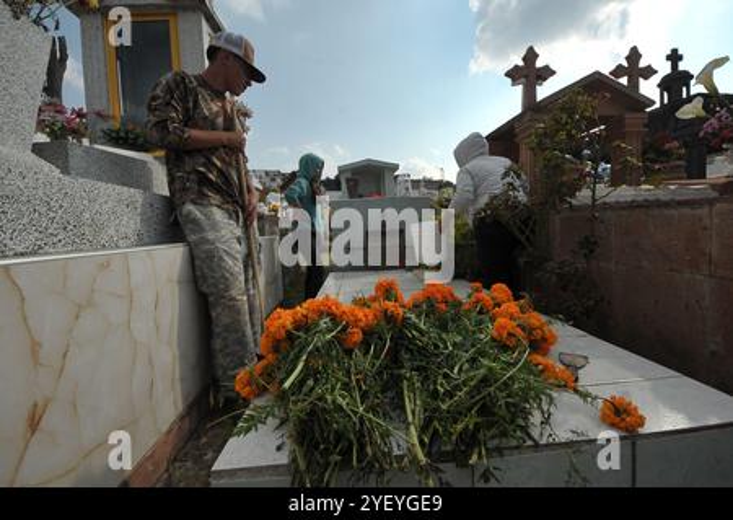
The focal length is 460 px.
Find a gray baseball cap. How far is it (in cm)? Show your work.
Pixel: (238, 51)
Opposite edges: (217, 33), (264, 77)
Span in the image = √((264 - 217)² + (77 - 33)²) = 64 px
True span ≈ 29.0 cm
Depth = focal length · true span / span in the image = 460 · 29.0 / 64 = 208.4 cm
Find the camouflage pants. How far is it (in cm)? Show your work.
Pixel: (225, 287)
Opposite edges: (209, 206), (232, 395)
Span in the image = √((232 - 209)² + (395 - 206)²) = 190 px
True span ≈ 83.2 cm
Depth = focal length · true span / span in the image = 460 · 83.2 / 190 = 201.4 cm
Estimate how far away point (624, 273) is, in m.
2.286
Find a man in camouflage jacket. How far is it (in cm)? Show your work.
Pixel: (215, 193)
Opposite edges: (212, 39), (232, 395)
Span in the image = √((232 - 212)² + (395 - 39)²) = 357 px
True span ≈ 157.9 cm
Depth = focal length · true span / span in the image = 460 · 157.9 / 357 = 203.5 cm
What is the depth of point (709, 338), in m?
1.810
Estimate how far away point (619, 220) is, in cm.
231.5
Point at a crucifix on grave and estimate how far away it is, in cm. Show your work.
Pixel: (530, 77)
Opposite edges: (525, 110), (533, 48)
Span in the image = √((533 - 525)² + (110 - 48)²) = 63 px
True span ≈ 53.5 cm
Depth = focal length · true span / span in the image = 460 · 53.5 / 63 = 390.6 cm
